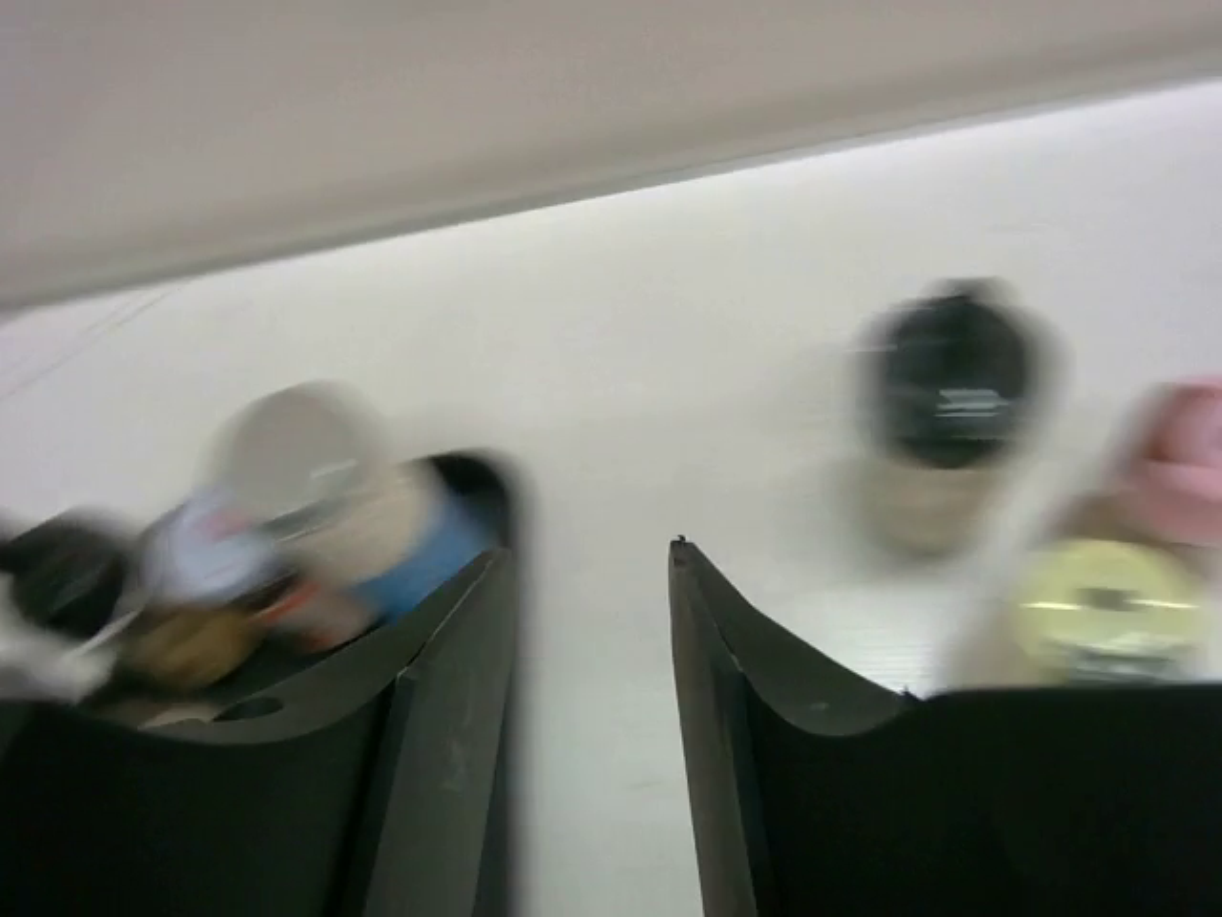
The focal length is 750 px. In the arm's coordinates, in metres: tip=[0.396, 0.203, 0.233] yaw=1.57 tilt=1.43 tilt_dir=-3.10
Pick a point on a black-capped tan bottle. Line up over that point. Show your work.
Black-capped tan bottle: at (951, 358)
Where the gripper would land: (738, 755)
Offset right in the picture: about 0.101 m
Offset up in the picture: about 0.104 m
Picture right, in the arm's axes = (cos(yaw), sin(yaw)) = (cos(1.57), sin(1.57)) = (0.001, 1.000)
Picture up, in the arm's axes = (-sin(yaw), cos(yaw)) = (-1.000, 0.001)
Move = offset right * picture right + offset up * picture up = 0.101 * (0.001, 1.000) + 0.104 * (-1.000, 0.001) = (-0.104, 0.101) m
Target = tip + move = (0.396, 0.203) + (-0.104, 0.101) = (0.292, 0.304) m
Distance to move = sqrt((-0.104)^2 + 0.101^2) = 0.145 m
Lined up before the move (within 0.02 m)? 0.145 >= 0.02, so no
